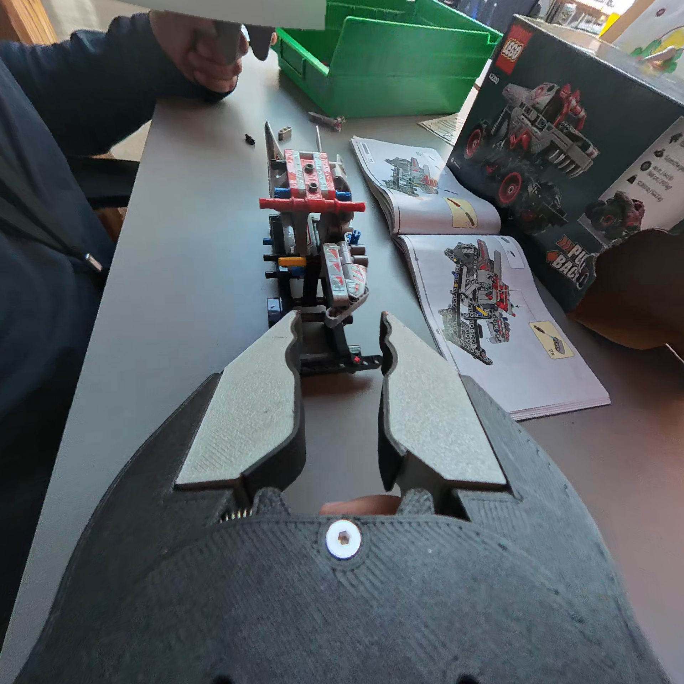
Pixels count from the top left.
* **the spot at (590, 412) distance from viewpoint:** 0.215 m
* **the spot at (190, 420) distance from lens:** 0.076 m
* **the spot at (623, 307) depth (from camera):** 0.282 m
